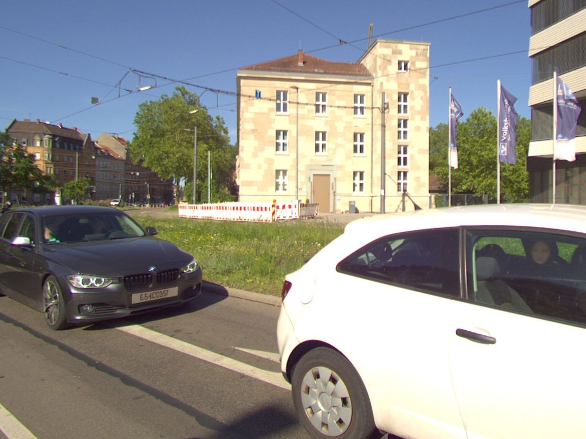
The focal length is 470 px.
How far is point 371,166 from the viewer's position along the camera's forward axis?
4290cm

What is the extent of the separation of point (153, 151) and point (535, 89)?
45943mm

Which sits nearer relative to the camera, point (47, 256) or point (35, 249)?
point (47, 256)

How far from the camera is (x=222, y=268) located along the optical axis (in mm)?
8952

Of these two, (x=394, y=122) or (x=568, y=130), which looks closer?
(x=568, y=130)

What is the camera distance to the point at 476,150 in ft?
206

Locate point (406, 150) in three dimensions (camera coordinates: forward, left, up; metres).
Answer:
(42.12, -10.40, 6.12)

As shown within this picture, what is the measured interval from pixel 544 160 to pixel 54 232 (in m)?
37.5

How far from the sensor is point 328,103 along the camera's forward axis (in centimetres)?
4233

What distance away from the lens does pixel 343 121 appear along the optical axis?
4258 centimetres

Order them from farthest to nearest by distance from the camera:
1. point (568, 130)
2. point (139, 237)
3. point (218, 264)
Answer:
point (568, 130) → point (218, 264) → point (139, 237)

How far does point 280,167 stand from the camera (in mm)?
41995

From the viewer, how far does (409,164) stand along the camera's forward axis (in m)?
41.9

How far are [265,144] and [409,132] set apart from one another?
515 inches

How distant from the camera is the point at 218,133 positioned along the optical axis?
68.1 metres

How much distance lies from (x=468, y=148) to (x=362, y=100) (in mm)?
26768

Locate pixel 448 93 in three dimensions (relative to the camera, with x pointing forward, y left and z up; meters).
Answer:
(23.84, -8.15, 6.44)

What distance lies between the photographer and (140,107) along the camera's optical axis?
67.6 meters

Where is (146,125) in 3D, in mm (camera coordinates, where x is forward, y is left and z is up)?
(63597, 19650, 12294)

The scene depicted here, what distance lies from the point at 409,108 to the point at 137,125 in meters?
39.5

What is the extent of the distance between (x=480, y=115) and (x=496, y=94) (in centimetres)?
4918

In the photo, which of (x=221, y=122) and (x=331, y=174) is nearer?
(x=331, y=174)

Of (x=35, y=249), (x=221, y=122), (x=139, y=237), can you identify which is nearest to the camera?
(x=35, y=249)
